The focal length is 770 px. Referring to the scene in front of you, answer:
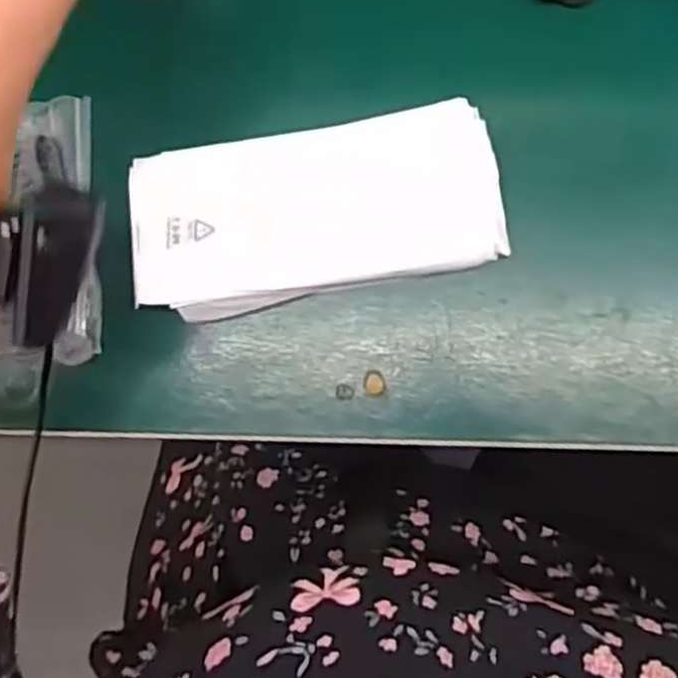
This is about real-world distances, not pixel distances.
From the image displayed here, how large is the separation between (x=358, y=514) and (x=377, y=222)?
0.504ft

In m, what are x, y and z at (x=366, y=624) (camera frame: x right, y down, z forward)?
(0.009, 0.090, 0.275)

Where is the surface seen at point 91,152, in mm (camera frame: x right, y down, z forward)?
(-145, -111, 437)

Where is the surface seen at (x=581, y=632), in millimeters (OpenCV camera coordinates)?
(79, 93, 277)

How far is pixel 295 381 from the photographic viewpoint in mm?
415

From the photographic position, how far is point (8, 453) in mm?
419

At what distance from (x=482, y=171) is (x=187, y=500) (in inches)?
11.23

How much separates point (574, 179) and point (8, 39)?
281 mm

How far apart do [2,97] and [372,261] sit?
19.2 centimetres

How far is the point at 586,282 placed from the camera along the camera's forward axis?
1.308 feet

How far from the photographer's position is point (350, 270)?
15.64 inches

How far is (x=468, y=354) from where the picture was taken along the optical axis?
0.407 metres

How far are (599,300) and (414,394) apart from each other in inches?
4.12

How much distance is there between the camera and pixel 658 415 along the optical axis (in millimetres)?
392

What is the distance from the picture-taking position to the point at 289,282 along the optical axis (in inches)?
15.69

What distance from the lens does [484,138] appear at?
39.7 cm

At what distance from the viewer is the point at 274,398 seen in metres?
0.417

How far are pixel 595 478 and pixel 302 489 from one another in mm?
195
